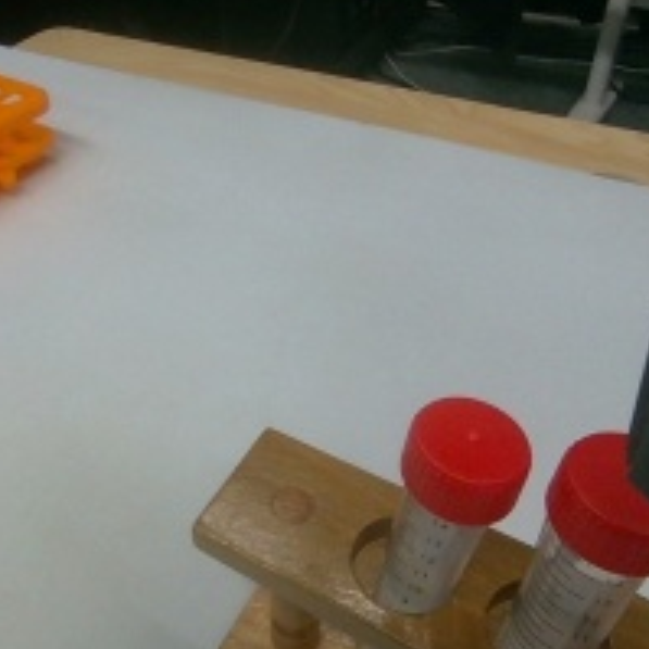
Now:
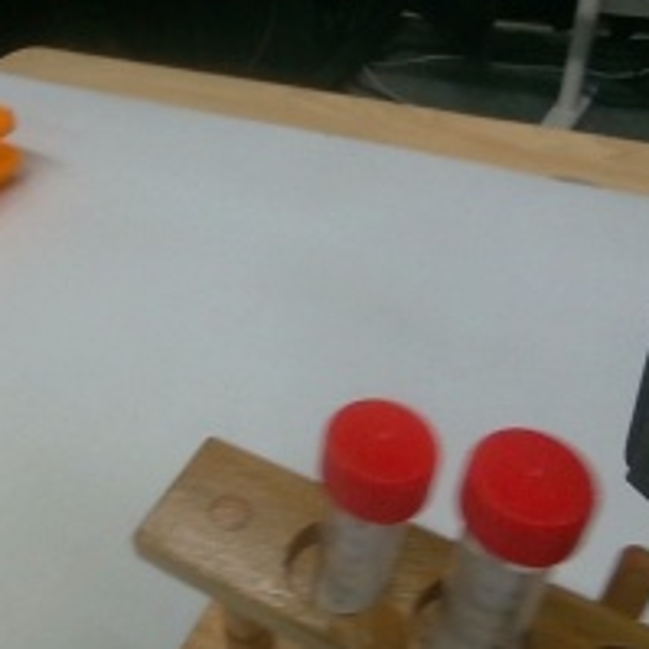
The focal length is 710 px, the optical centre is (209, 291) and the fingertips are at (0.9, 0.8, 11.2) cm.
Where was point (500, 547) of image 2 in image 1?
[593, 554]
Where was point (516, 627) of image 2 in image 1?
[596, 635]
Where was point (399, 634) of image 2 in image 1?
[471, 636]
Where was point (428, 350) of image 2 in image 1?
[468, 344]
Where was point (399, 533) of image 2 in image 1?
[479, 534]
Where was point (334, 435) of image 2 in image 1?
[419, 432]
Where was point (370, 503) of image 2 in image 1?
[456, 503]
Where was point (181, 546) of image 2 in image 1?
[242, 538]
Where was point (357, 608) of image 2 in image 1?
[426, 608]
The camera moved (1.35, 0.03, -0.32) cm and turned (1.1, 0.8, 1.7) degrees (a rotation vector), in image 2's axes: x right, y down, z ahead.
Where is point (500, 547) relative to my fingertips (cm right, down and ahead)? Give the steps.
In image 1: (593, 554)
Lens distortion: small
Without the rotation = (593, 554) rotated by (-1.1, -0.8, -1.7) degrees = (591, 556)
Shift in x = 591 − 500 = 91 px
Pixels from centre = 591 − 209 = 382 px
Depth = (focal length × move right − pixels from centre × move ahead) ÷ shift = (710 × 1.35 − 382 × (-0.32)) ÷ 91 = (958.5 − (-122.24)) ÷ 91 = 1080.74 ÷ 91 = 11.9 cm
Right of the camera = (x − centre x) × depth ÷ focal length = (500 − 209) × 11.9 ÷ 710 = 4.9 cm
Down from the camera = (y − centre y) × depth ÷ focal length = (547 − 291) × 11.9 ÷ 710 = 4.3 cm
Offset = (right, down, depth) − fingertips = (4.9, 4.3, 11.9) − (0.9, 0.8, 11.2) = (4.0, 3.5, 0.7) cm
If I closed now, would that point be between the fingertips? no
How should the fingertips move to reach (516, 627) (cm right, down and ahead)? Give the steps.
In image 1: (596, 635)
Lens distortion: small
Without the rotation = (596, 635) rotated by (-1.1, -0.8, -1.7) degrees = (597, 638)
Shift in x = 597 − 516 = 81 px
Pixels from centre = 597 − 209 = 388 px
Depth = (focal length × move right − pixels from centre × move ahead) ÷ shift = (710 × 1.35 − 388 × (-0.32)) ÷ 81 = (958.5 − (-124.16)) ÷ 81 = 1082.66 ÷ 81 = 13.4 cm
Right of the camera = (x − centre x) × depth ÷ focal length = (516 − 209) × 13.4 ÷ 710 = 5.8 cm
Down from the camera = (y − centre y) × depth ÷ focal length = (627 − 291) × 13.4 ÷ 710 = 6.3 cm
Offset = (right, down, depth) − fingertips = (5.8, 6.3, 13.4) − (0.9, 0.8, 11.2) = (4.9, 5.5, 2.2) cm
If I closed now, would that point be between the fingertips? no
